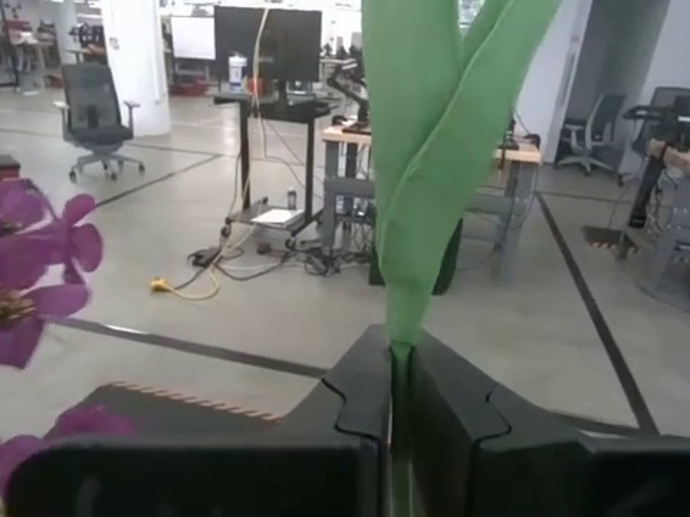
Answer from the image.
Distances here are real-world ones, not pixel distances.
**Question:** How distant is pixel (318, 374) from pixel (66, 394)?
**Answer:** roughly 1.02 m

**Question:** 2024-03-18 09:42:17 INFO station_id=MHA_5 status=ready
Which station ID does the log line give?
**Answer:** MHA_5

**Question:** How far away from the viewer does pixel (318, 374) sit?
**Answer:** roughly 2.07 m

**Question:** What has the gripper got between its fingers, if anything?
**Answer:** It is holding the narrow stem of a green, leaf-like object.

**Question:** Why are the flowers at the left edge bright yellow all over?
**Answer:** They aren't yellow all over; their petals are purple.

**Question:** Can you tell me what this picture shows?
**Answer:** A dark gripper holds a green, leaf-like piece in a workshop or office space with desks, chairs, a monitor and cables, with purple flowers at the left edge.

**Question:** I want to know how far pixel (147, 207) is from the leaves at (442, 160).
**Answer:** roughly 4.12 m

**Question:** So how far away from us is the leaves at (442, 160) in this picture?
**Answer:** roughly 0.09 m

